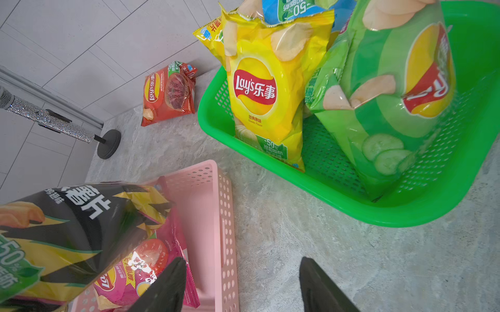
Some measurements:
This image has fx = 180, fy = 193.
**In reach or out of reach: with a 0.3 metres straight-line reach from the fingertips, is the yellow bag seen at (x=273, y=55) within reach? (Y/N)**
Y

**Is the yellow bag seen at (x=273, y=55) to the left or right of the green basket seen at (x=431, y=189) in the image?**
Left

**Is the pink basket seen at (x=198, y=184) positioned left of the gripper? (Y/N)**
Y

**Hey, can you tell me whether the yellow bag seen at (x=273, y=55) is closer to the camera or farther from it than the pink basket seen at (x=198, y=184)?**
Closer

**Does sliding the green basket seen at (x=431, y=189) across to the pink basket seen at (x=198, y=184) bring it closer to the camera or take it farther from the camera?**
Farther

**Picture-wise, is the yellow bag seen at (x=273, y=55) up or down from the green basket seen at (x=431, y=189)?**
Up

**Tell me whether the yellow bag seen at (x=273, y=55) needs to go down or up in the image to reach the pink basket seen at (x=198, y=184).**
Down

